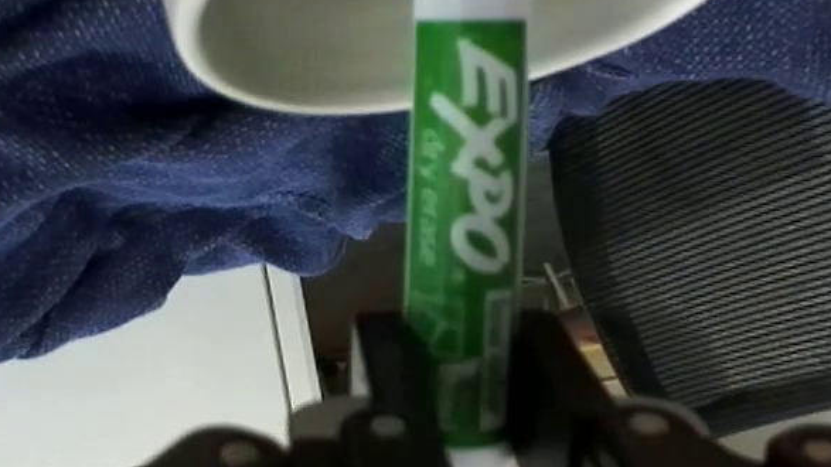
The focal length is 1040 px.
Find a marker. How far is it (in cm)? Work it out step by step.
Location: (470, 166)
Edges: (409, 146), (525, 151)
Size in the image = sqrt((525 - 409)^2 + (151 - 146)^2) = 116 px
True size ≈ 1.7 cm
Distance from the camera = focal length * true size / size in the image = 1040 * 1.7 / 116 = 15.2 cm
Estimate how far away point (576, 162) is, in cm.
103.9
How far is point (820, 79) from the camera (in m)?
0.363
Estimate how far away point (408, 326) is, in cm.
16.1
